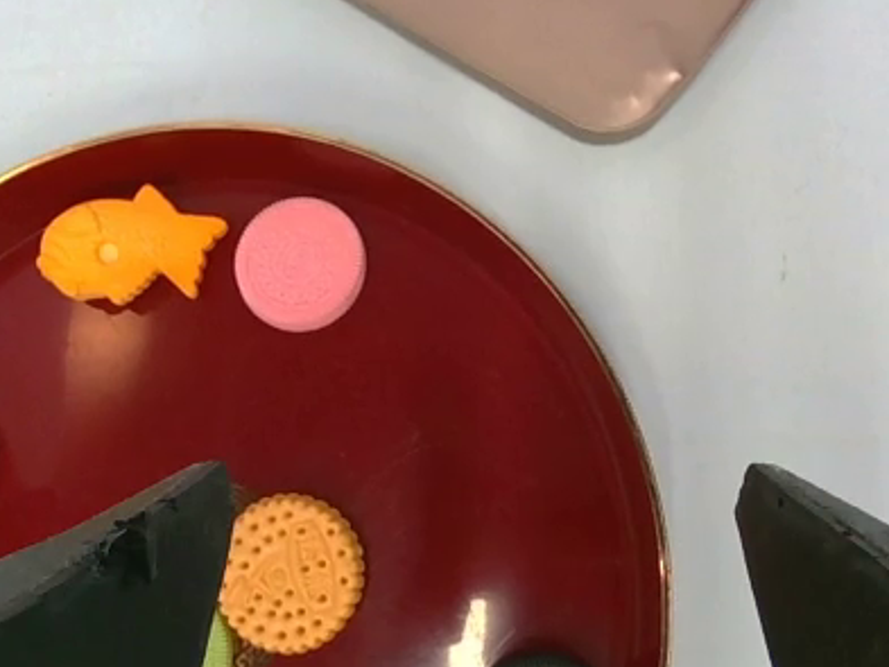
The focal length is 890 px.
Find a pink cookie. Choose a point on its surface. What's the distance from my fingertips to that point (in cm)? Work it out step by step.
Where the fingertips would meet: at (482, 486), depth ~ 14.9 cm
Pink cookie: at (301, 254), depth ~ 29.5 cm
Ahead = object depth - fingertip depth = 29.5 - 14.9 = 14.6 cm
Right of the fingertips ~ -6.1 cm
Down from the fingertips ~ -6.1 cm
Total distance = sqrt(ahead**2 + right**2 + down**2) = sqrt(14.6**2 + (-6.1)**2 + (-6.1)**2) = 17.0 cm
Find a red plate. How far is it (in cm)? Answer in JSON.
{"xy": [458, 412], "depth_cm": 28.7}
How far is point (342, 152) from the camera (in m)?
0.282
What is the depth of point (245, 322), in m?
0.300
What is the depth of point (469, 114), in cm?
30.7
